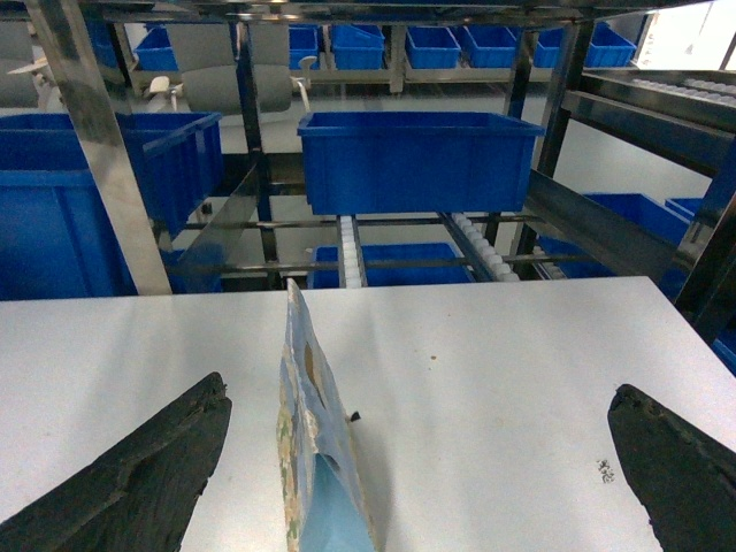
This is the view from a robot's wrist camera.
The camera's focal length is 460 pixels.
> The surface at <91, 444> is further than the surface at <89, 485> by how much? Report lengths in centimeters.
29.9 centimetres
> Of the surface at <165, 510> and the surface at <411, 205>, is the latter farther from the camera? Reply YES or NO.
YES
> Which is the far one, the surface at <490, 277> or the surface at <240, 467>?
the surface at <490, 277>
